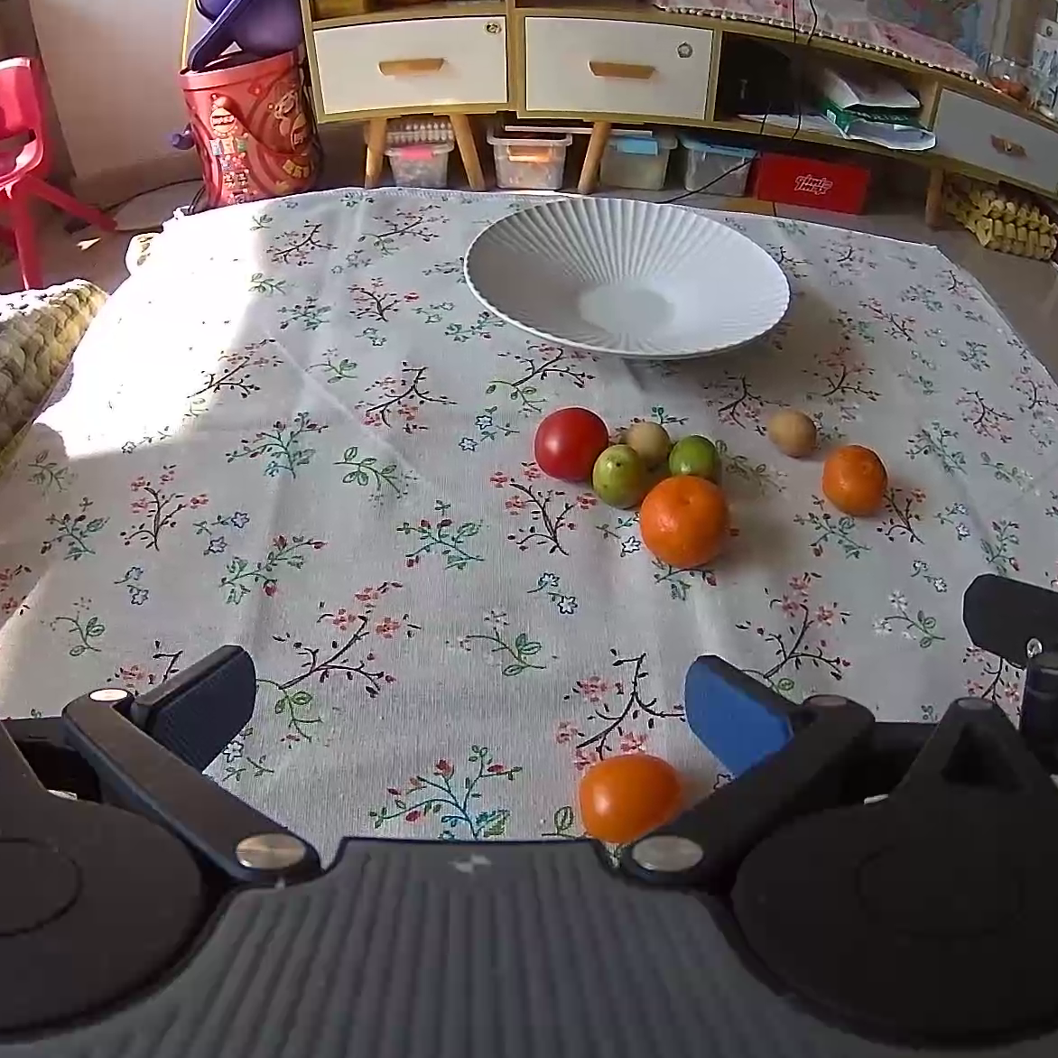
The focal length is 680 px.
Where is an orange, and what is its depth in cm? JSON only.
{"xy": [683, 514], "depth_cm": 27.7}
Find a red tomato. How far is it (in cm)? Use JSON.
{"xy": [573, 436], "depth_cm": 32.0}
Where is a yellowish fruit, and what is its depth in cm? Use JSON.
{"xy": [789, 428], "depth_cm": 33.3}
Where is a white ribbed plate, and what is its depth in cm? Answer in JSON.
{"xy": [614, 277], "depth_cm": 44.7}
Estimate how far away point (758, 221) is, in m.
0.54
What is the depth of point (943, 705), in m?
0.24
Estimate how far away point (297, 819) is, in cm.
22.4
